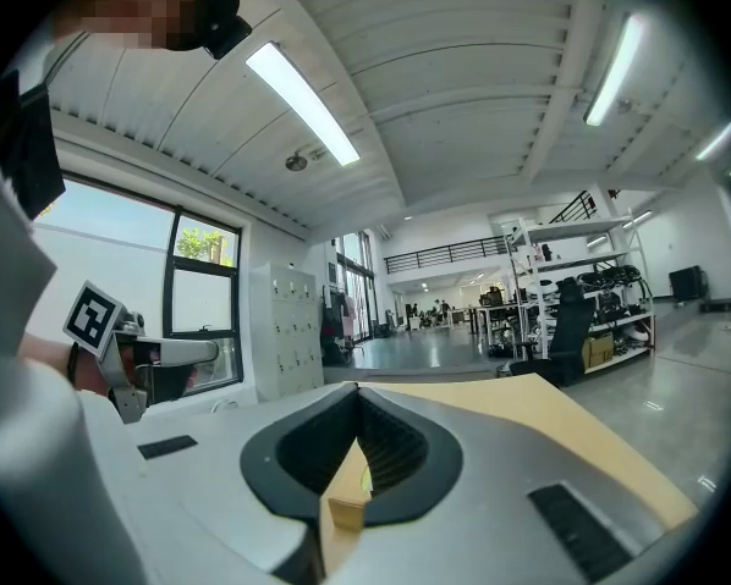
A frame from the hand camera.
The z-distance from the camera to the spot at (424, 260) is 4.2 metres.
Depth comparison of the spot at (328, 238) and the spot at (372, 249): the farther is the spot at (372, 249).
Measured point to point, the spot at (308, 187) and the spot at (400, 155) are 1.2 metres apart.
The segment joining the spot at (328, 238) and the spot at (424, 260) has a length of 2.3 metres.
